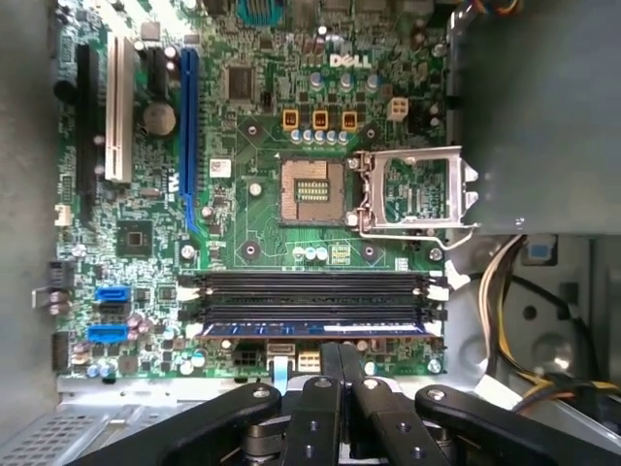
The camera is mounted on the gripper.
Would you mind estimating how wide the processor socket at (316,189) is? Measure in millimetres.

39 millimetres

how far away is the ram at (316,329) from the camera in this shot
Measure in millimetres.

223 millimetres

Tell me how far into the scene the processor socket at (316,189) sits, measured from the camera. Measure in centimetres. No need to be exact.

24 centimetres

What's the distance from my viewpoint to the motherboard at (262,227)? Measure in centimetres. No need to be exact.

24 centimetres

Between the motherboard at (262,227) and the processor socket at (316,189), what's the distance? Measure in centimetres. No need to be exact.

4 centimetres

